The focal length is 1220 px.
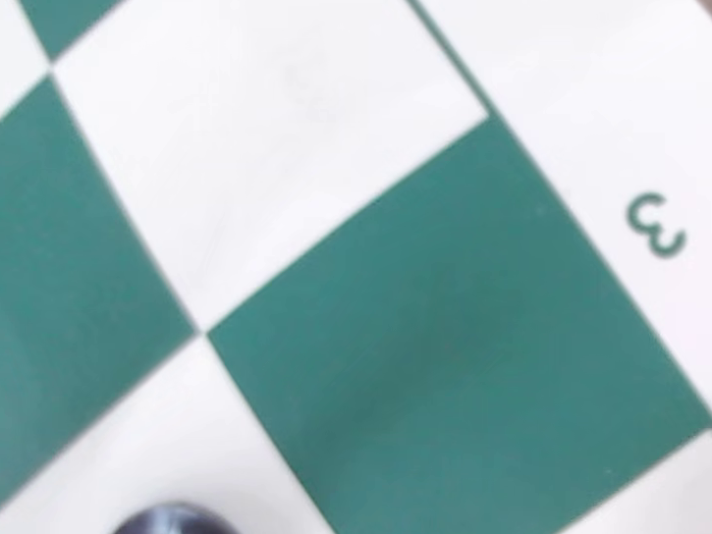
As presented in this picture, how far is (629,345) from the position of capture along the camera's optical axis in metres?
0.107

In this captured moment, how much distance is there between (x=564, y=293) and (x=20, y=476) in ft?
0.204

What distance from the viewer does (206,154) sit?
120 millimetres

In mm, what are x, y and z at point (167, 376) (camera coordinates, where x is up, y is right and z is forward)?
(-11, -19, 120)

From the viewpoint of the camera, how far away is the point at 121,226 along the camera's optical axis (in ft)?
0.403

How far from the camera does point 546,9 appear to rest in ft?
0.365

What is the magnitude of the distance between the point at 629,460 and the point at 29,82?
0.250ft

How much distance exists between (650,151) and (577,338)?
1.8cm

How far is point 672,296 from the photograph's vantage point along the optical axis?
106 mm

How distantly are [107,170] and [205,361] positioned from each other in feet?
0.076

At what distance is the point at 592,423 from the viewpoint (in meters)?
0.108

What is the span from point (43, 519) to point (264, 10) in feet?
0.191

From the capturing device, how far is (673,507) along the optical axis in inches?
4.15

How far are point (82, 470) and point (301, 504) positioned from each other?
2.5 centimetres

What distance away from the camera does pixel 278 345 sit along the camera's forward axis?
4.60 inches

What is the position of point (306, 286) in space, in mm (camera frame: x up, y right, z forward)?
(-2, -5, 116)

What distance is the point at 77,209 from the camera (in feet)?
0.409

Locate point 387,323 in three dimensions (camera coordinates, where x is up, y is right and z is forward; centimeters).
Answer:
(-0.5, 0.3, 11.4)
